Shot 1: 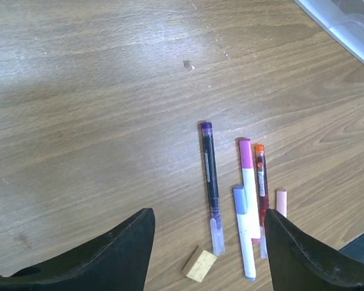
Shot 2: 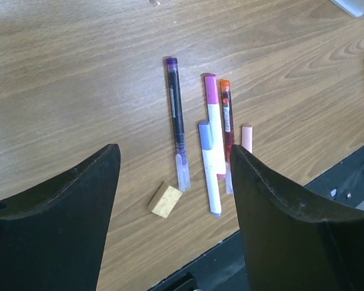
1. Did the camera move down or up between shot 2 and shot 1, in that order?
Up.
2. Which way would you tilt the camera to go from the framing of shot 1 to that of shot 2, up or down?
Down.
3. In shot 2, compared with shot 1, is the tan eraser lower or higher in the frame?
Higher.
